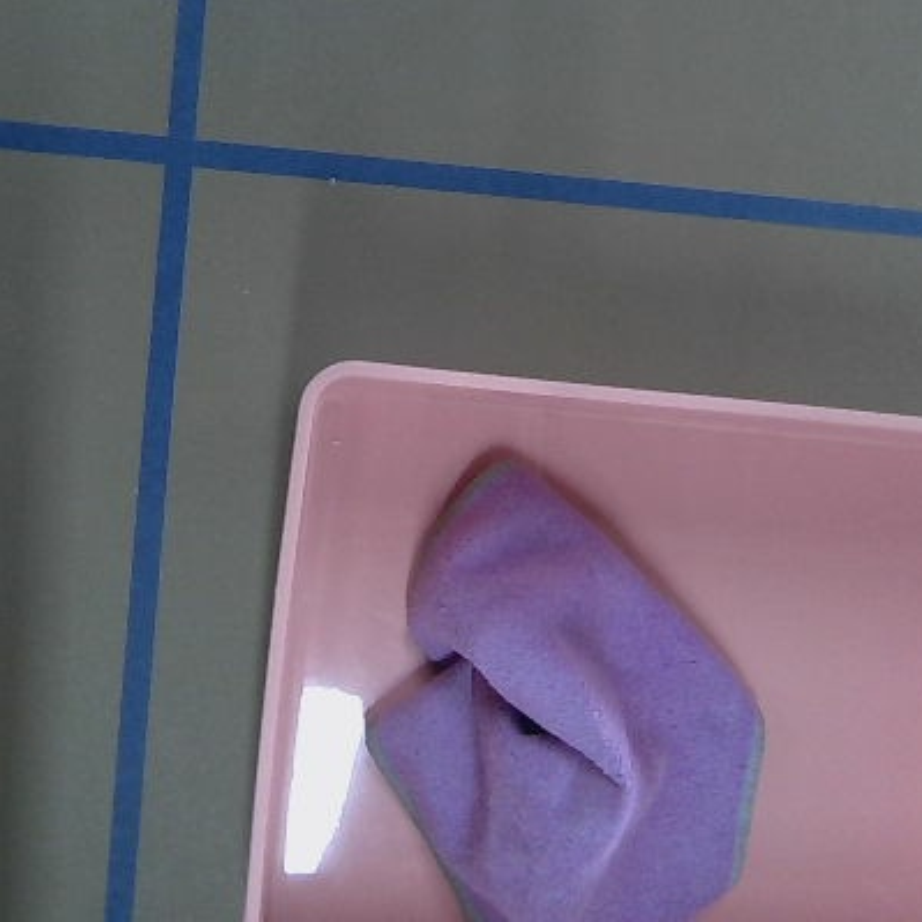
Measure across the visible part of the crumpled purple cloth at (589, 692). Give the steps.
Physical span ≈ 12.5 cm
Edge pixels: (428, 842), (681, 608)
Apparent span = √((681 - 428)² + (842 - 608)²) = 345 px
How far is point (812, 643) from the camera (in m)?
0.416
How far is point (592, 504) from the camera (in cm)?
40.8
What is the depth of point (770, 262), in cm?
41.3
